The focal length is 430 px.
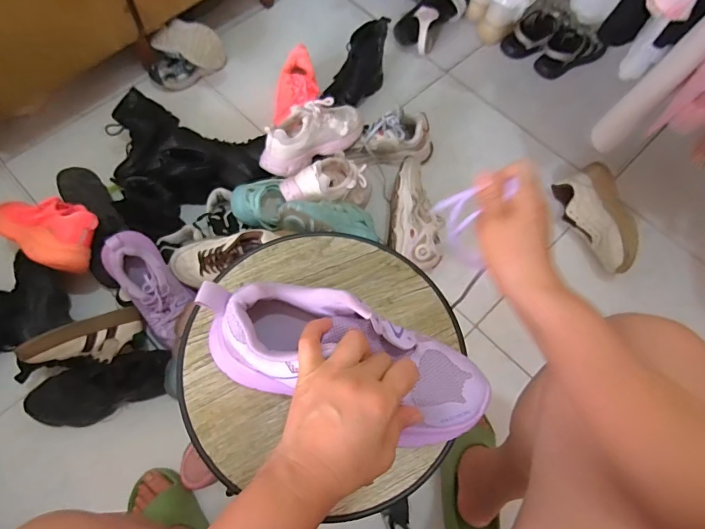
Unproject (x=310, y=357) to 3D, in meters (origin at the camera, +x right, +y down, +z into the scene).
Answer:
(-0.033, 0.071, 0.317)

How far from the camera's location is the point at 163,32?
994 millimetres

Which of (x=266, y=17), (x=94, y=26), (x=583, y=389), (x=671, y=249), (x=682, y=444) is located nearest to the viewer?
(x=682, y=444)

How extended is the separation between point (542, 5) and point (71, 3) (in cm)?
110.5

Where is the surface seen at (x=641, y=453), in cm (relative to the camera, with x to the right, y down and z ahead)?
(20.6, 13.7, 31.1)

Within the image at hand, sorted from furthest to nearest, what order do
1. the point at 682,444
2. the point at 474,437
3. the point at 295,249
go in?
1. the point at 474,437
2. the point at 295,249
3. the point at 682,444

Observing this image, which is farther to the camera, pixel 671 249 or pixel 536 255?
pixel 671 249

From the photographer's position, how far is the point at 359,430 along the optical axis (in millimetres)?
289

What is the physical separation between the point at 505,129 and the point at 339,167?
46.4 centimetres

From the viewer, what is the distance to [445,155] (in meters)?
1.059

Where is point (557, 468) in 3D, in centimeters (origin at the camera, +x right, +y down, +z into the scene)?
(18.4, 18.5, 38.5)

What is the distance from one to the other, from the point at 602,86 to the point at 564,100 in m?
0.077

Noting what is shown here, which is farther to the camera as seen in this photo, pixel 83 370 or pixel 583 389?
pixel 83 370

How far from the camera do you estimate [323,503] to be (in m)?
0.274

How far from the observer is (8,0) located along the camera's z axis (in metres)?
0.731

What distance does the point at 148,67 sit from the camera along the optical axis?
101.8 centimetres

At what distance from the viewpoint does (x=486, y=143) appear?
3.445 ft

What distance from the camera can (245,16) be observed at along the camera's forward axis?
1.193 meters

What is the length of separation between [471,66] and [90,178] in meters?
1.024

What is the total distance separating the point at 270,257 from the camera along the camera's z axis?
1.489ft

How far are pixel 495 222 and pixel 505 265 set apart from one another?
0.123ft

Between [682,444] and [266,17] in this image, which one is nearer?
[682,444]

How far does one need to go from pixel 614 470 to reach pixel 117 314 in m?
0.730
